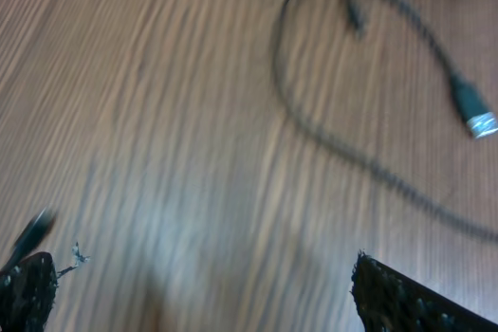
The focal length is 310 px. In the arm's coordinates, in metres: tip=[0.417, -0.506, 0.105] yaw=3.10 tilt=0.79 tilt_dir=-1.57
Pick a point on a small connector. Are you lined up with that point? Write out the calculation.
Small connector: at (478, 118)
Going straight down, the gripper lands at: (213, 269)
Offset right in the image ≈ 0.186 m
Offset up in the image ≈ 0.101 m
Image right, in the arm's axes = (cos(yaw), sin(yaw)) = (cos(3.10), sin(3.10)) = (-0.999, 0.042)
Image up, in the arm's axes = (-sin(yaw), cos(yaw)) = (-0.042, -0.999)
Move = offset right · image right + offset up · image up = 0.186 · (-0.999, 0.042) + 0.101 · (-0.042, -0.999) = (-0.190, -0.093) m
Target = tip + move = (0.417, -0.506) + (-0.190, -0.093) = (0.227, -0.599) m
Length of the move = √((-0.190)² + (-0.093)²) = 0.212 m
Lined up (within 0.02 m)? 0.212 ≥ 0.02, so no
